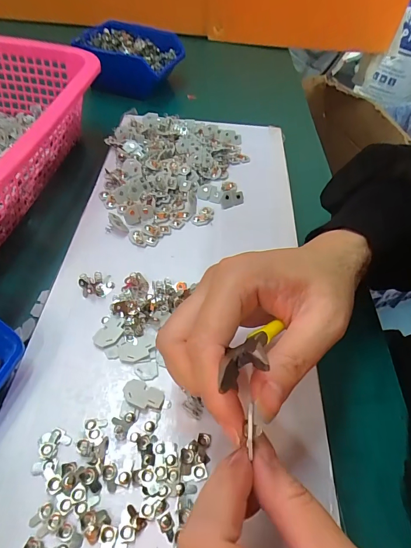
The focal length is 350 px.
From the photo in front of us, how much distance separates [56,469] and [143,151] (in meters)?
0.316

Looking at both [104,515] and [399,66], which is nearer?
[104,515]

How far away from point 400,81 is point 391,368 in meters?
2.367

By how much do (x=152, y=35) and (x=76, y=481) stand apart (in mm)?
584

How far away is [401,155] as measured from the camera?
11.46 inches

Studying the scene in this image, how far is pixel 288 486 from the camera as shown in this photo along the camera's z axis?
13.9 centimetres

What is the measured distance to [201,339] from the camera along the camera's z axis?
0.158m

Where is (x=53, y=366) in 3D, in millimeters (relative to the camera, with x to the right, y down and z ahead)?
(-104, 63, 242)

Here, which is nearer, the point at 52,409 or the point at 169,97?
the point at 52,409

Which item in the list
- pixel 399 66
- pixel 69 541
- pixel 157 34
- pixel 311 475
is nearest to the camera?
pixel 69 541

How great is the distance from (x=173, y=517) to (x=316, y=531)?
0.092m

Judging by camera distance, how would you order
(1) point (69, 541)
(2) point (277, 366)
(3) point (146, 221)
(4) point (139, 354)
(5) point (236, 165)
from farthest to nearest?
(5) point (236, 165), (3) point (146, 221), (4) point (139, 354), (1) point (69, 541), (2) point (277, 366)

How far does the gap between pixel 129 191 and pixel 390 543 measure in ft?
1.084

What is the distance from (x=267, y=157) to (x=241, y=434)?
0.343m

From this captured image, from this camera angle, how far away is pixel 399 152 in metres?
0.294

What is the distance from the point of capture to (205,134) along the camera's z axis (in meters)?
0.432

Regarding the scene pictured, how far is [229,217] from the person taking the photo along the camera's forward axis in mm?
355

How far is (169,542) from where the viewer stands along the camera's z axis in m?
0.185

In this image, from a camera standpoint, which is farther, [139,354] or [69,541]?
[139,354]

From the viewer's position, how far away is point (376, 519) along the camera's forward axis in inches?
8.44

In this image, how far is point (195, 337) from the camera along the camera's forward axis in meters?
0.160

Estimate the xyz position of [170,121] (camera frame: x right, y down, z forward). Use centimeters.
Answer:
(-4.3, -18.6, 43.3)

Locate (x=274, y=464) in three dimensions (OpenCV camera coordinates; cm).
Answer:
(2.8, 7.8, 14.5)
